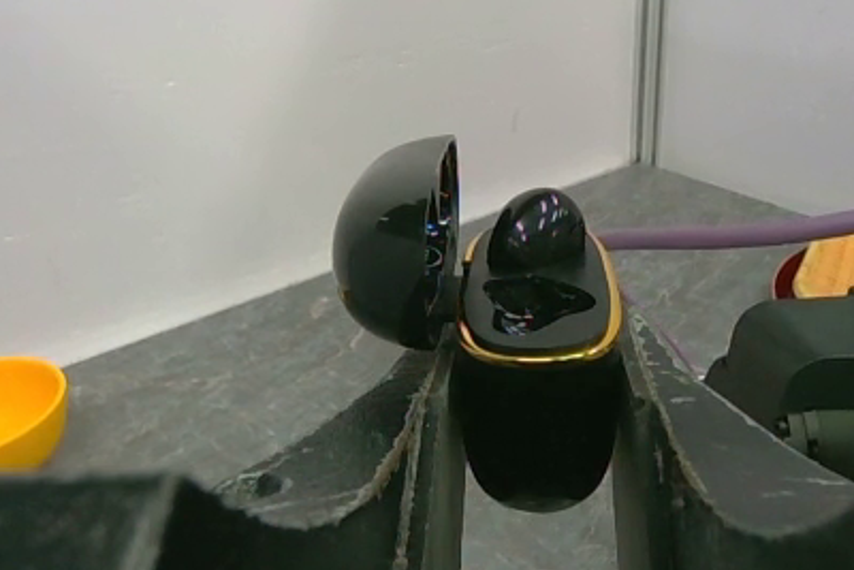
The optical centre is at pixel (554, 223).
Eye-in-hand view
Input: What is the 3D position of the black earbud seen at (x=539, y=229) relative to the camera, given as x, y, z in m with axes x forward, y right, z up?
Output: (0.129, -0.002, -0.001)
